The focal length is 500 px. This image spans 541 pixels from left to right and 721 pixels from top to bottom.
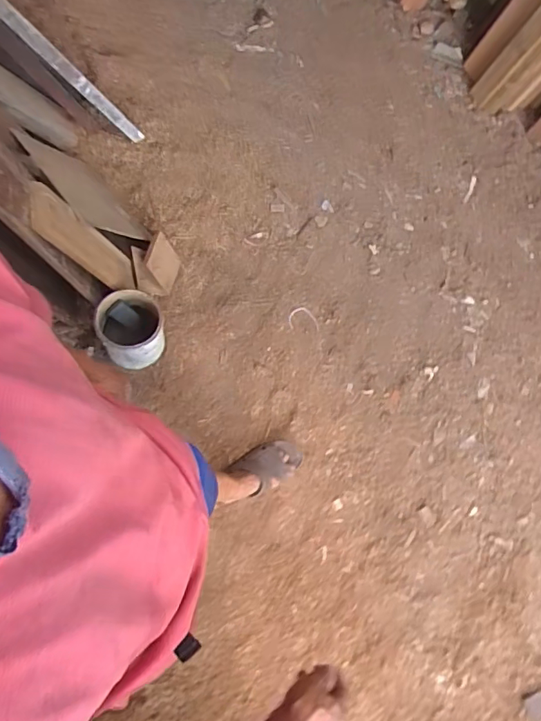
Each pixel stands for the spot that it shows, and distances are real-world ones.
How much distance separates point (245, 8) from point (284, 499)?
1.72 metres

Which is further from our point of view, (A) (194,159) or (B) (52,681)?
(A) (194,159)

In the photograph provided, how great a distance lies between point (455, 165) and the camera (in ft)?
5.88

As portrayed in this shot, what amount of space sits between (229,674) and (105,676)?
114.2 centimetres

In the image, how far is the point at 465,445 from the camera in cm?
148.0

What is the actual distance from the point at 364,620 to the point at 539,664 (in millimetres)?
468

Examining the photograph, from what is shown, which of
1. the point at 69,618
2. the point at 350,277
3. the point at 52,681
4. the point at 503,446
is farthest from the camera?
the point at 350,277

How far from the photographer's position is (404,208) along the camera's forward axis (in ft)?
5.70

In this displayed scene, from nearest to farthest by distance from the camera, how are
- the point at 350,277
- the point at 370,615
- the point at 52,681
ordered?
the point at 52,681
the point at 370,615
the point at 350,277

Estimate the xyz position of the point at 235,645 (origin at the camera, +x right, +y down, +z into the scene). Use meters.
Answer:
(-0.090, 0.734, 1.296)

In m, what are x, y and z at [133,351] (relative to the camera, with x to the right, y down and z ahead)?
(-0.361, -0.025, 1.327)

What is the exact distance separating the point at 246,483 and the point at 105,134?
1162 millimetres

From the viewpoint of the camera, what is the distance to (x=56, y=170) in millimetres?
1325

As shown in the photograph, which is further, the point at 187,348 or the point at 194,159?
the point at 194,159

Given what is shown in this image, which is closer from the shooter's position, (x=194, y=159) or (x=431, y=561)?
(x=431, y=561)

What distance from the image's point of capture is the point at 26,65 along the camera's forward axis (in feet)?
4.30

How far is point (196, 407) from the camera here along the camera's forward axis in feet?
4.77

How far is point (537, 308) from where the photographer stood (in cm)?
162.0

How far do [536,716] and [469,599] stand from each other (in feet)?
0.94

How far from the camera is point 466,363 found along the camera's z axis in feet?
5.12

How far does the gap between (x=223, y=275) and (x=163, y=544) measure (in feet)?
4.04

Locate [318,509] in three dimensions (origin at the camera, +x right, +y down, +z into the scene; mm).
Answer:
(134, 417, 1406)

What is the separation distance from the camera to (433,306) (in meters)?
1.62
